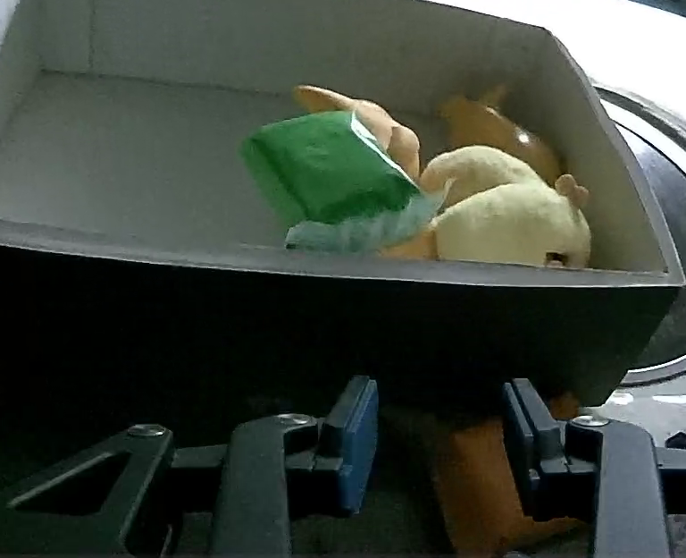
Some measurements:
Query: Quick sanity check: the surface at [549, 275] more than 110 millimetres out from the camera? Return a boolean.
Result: true
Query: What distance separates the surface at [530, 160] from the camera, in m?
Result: 0.288 metres
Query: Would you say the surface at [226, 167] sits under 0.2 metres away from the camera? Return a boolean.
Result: false
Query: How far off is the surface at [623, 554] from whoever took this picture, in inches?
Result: 2.5 inches
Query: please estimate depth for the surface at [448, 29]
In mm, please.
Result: 320 millimetres
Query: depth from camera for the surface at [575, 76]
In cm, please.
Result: 28.6 centimetres
